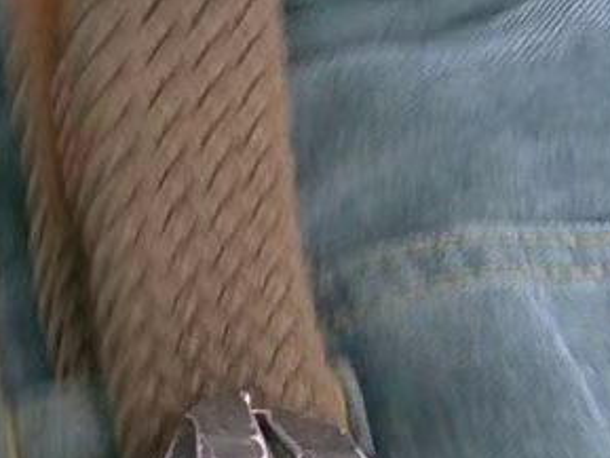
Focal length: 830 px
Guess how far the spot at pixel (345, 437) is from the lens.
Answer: 3.4 inches.
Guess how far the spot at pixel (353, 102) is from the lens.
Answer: 5.4 inches.
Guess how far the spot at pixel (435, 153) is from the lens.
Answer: 5.5 inches.
